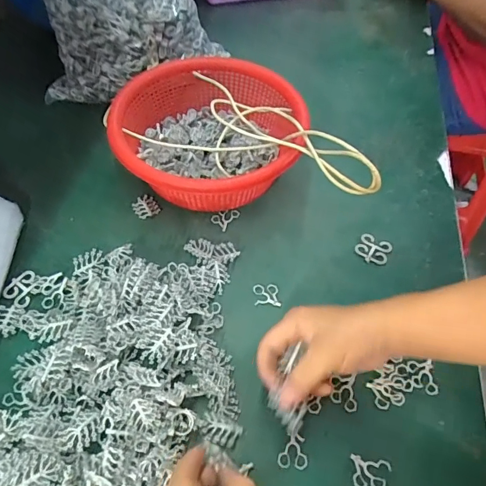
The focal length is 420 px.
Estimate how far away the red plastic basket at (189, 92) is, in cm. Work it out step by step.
Endpoints: (106, 126), (309, 126)
Real span: about 24.9 cm
Span in pixels = 309 - 106 = 203 px
Depth = focal length * real span / span in pixels = 420 * 24.9 / 203 = 51.5 cm
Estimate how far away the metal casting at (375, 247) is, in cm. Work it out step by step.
Endpoints: (355, 245), (388, 259)
Real span: about 4.2 cm
Span in pixels = sqrt((388 - 355)^2 + (259 - 245)^2) = 36 px
Depth = focal length * real span / span in pixels = 420 * 4.2 / 36 = 49.0 cm
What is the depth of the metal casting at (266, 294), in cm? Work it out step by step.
Endpoints: (252, 291), (279, 291)
Real span: about 2.8 cm
Span in pixels = 279 - 252 = 27 px
Depth = focal length * real span / span in pixels = 420 * 2.8 / 27 = 43.6 cm
